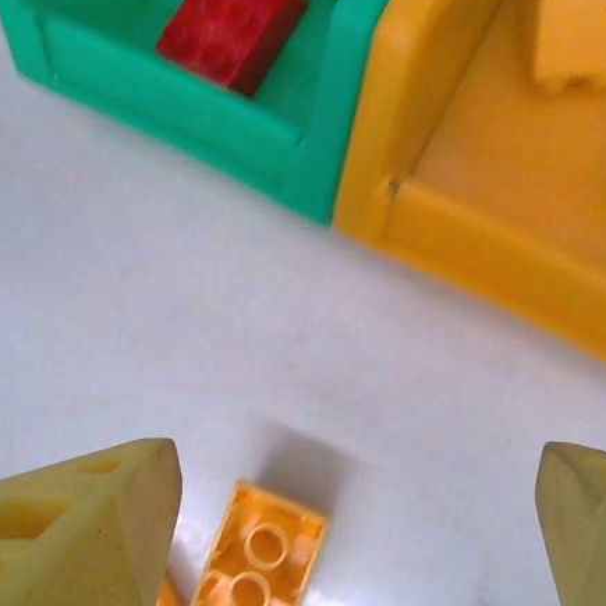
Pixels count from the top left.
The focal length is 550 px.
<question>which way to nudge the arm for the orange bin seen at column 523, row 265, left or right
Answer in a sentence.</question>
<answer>Relative to the gripper, the orange bin seen at column 523, row 265 is on the right.</answer>
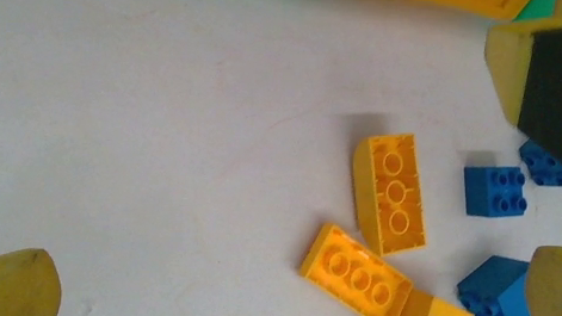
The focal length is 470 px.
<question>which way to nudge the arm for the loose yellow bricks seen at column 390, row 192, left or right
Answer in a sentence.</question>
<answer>Relative to the gripper, the loose yellow bricks seen at column 390, row 192 is on the right.</answer>
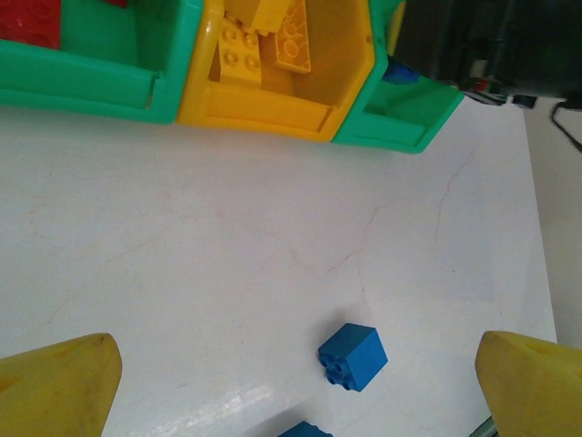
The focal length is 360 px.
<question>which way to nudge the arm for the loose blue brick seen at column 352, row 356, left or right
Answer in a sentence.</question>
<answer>Relative to the gripper, the loose blue brick seen at column 352, row 356 is on the right.</answer>
